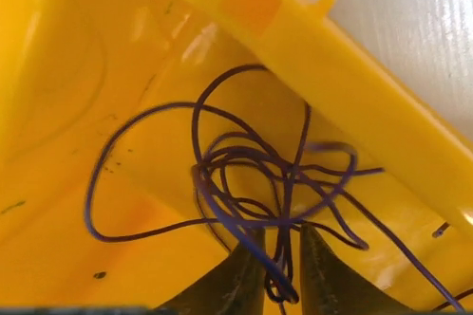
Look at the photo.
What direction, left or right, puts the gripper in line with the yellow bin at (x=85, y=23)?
left
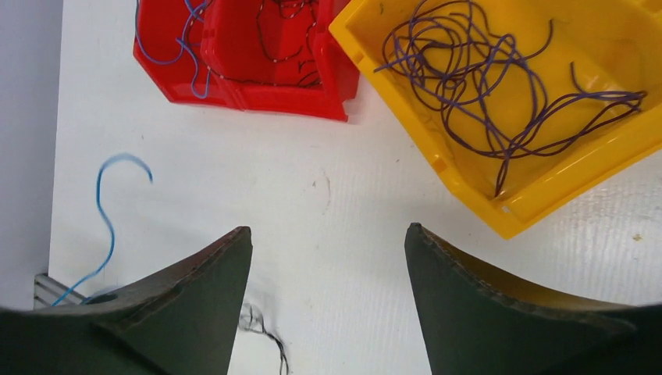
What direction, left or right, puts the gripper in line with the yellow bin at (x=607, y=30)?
right
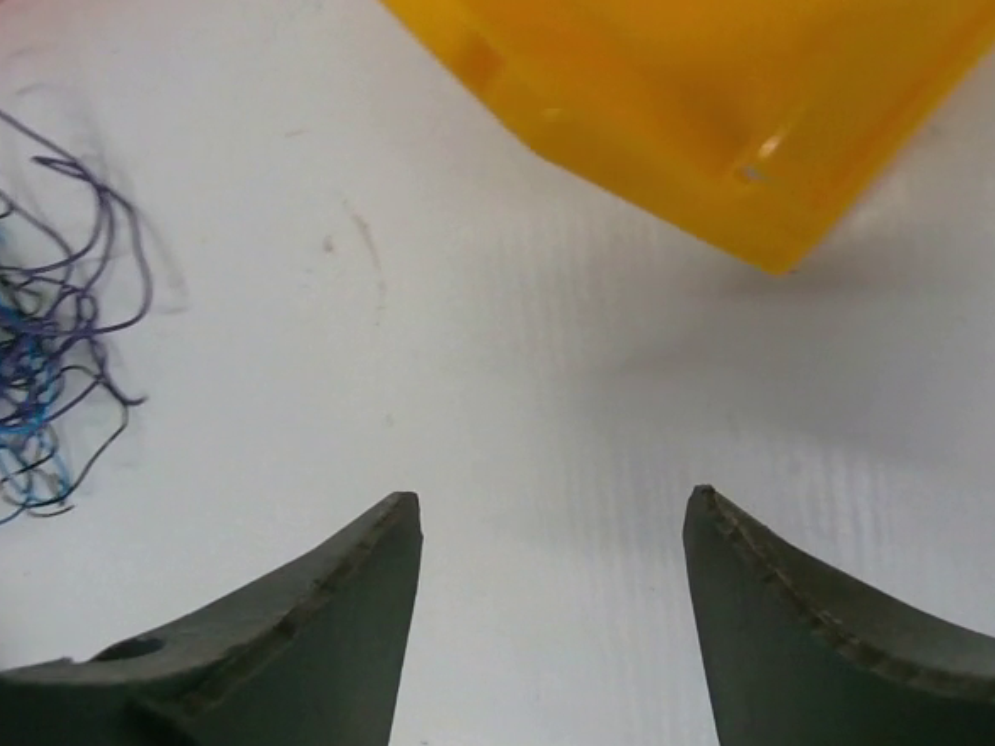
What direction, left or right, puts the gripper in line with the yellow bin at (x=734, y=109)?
right
